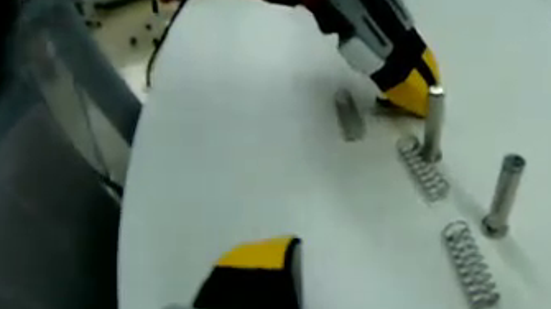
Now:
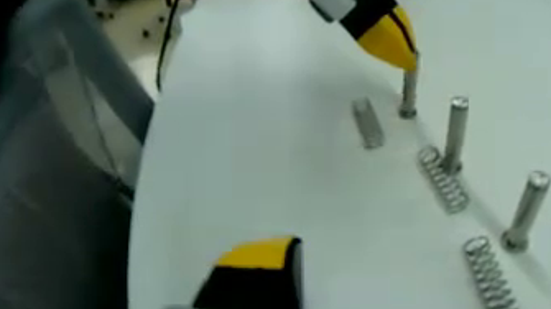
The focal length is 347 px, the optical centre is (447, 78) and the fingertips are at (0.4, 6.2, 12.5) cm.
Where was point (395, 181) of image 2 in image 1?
[377, 172]
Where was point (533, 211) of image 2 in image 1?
[511, 195]
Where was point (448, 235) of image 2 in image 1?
[428, 223]
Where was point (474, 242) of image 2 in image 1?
[453, 227]
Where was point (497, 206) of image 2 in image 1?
[476, 192]
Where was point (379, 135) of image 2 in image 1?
[359, 126]
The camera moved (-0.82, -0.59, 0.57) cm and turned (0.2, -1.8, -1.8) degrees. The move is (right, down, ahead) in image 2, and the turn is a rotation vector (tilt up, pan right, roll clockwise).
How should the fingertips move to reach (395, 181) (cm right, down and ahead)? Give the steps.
Match in image 1: (377, 172)
Lens distortion: too large to triangulate
Estimated depth ≈ 22.8 cm
Right of the camera ≈ -3.6 cm
Down from the camera ≈ 7.0 cm
From the fingertips = (right, down, depth) - fingertips = (-3.6, 7.0, 22.8) - (0.4, 6.2, 12.5) = (-4.0, 0.8, 10.3) cm
Between the fingers? no
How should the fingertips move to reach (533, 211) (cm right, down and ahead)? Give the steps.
Match in image 1: (511, 195)
Lens distortion: too large to triangulate
Estimated depth ≈ 17.2 cm
Right of the camera ≈ 4.6 cm
Down from the camera ≈ 7.1 cm
From the fingertips = (right, down, depth) - fingertips = (4.6, 7.1, 17.2) - (0.4, 6.2, 12.5) = (4.2, 0.9, 4.7) cm
Between the fingers? no
